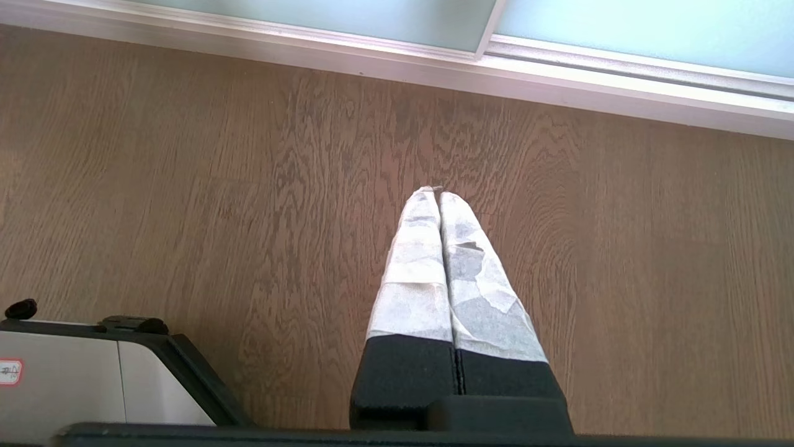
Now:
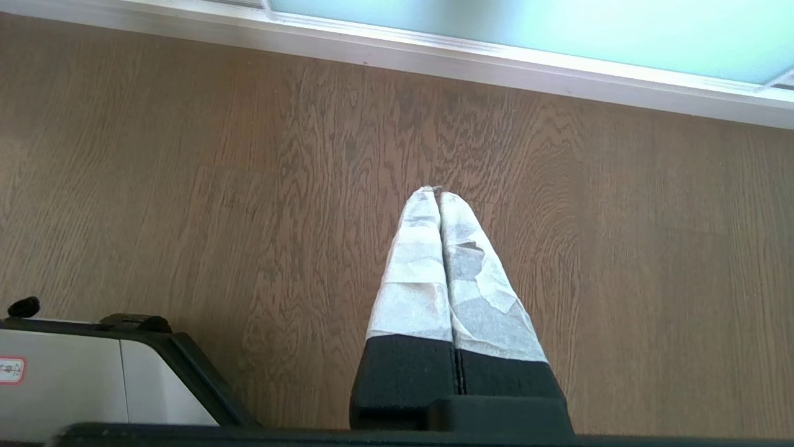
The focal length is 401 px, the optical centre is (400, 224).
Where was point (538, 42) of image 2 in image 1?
[533, 54]
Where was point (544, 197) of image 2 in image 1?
[541, 207]
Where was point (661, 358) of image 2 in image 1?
[658, 369]
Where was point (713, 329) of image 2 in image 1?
[710, 339]
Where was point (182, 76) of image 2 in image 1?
[177, 87]
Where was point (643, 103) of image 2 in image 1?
[639, 113]
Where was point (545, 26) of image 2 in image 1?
[540, 38]
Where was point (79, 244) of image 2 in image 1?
[73, 257]
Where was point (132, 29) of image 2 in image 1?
[128, 40]
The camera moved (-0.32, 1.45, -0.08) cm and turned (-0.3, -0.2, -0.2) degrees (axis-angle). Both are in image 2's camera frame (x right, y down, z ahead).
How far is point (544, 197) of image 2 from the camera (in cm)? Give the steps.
In image 1: (541, 207)
Lens distortion: small
Without the rotation = (541, 207) rotated by (0.3, 0.2, 0.2) degrees = (543, 205)
Parallax in y = 205 - 197 = 8 px, too small to triangulate
Depth: about 65.8 cm
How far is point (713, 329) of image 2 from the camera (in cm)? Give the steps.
In image 1: (710, 339)
Lens distortion: small
Without the rotation = (710, 339) rotated by (0.3, 0.2, 0.2) degrees = (711, 338)
Parallax in y = 338 - 329 = 9 px, too small to triangulate
Depth: about 63.1 cm
